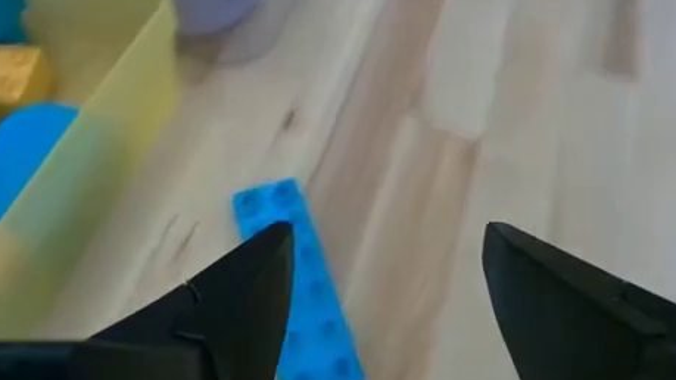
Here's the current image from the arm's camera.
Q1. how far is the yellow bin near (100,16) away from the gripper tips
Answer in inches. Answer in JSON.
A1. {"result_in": 8.2}

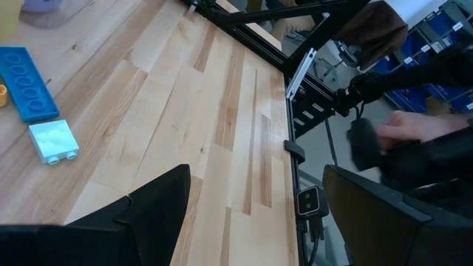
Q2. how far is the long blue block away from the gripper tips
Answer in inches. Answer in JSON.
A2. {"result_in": 11.4}

